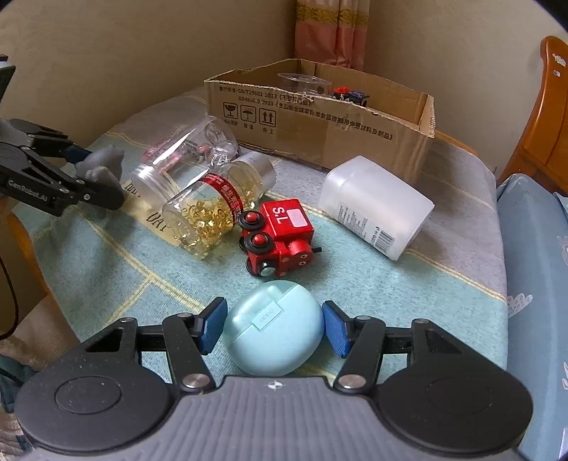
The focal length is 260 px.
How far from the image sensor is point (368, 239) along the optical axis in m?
0.203

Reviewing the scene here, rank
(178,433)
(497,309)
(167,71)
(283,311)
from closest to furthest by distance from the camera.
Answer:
(178,433) < (283,311) < (497,309) < (167,71)

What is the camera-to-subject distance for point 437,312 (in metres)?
0.172

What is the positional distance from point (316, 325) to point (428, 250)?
0.152m

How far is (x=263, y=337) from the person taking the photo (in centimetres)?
11.9

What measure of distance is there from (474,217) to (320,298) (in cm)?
22.9

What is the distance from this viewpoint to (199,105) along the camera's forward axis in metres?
0.389

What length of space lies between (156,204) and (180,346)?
0.483 feet

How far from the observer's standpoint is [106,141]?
1.036ft

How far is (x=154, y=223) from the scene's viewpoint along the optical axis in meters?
0.216

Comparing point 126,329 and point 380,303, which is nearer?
point 126,329

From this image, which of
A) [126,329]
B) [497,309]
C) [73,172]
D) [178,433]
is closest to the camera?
[178,433]

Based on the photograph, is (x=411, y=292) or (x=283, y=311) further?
(x=411, y=292)

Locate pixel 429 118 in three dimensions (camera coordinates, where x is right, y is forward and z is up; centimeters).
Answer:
(18.3, 24.9, 14.8)

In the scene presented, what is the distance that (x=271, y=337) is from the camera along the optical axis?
0.119 m

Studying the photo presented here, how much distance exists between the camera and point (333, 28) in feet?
1.951

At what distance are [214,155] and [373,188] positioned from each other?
0.448ft

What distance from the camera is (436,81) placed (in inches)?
30.21

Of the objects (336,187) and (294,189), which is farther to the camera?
(294,189)

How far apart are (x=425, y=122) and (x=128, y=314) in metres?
0.380

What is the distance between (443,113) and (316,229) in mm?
1051

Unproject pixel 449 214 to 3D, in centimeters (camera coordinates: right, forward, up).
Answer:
(19.5, 24.8, 3.2)

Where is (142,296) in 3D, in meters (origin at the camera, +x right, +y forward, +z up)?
(-0.095, 0.171, -0.038)
